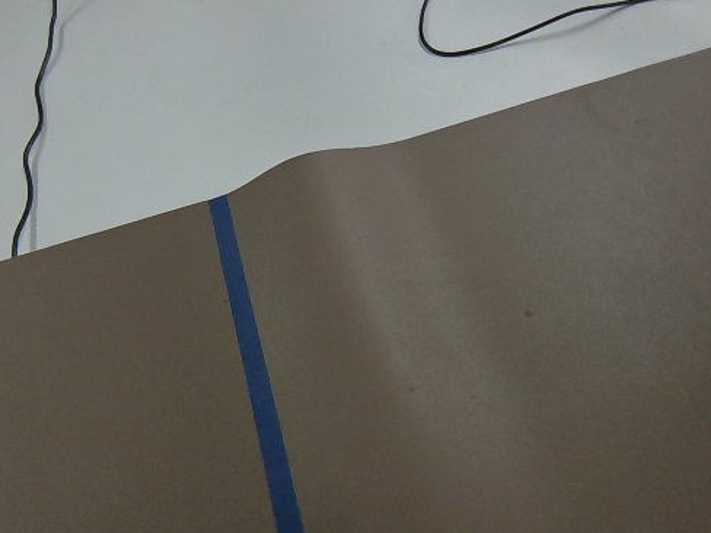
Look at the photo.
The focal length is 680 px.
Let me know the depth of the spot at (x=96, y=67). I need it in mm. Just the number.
587
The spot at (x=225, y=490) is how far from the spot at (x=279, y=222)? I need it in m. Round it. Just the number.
0.13
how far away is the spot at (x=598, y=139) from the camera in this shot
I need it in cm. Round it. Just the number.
34
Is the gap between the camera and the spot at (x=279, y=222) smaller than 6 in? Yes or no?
no
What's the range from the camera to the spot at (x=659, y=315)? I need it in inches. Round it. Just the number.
11
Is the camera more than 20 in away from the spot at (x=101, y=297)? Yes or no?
no
